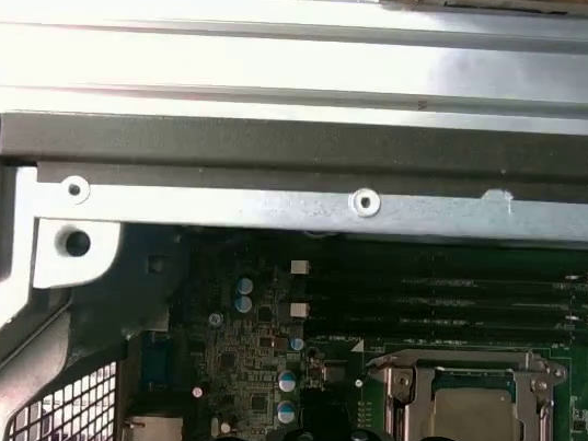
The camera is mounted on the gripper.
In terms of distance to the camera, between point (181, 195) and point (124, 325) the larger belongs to point (124, 325).
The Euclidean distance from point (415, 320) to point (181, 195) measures 17.4 cm.
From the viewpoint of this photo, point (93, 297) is 10.0 cm away.
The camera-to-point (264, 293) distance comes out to 22.0 cm.
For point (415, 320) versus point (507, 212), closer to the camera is point (507, 212).
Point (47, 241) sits 7.6 cm from the camera.
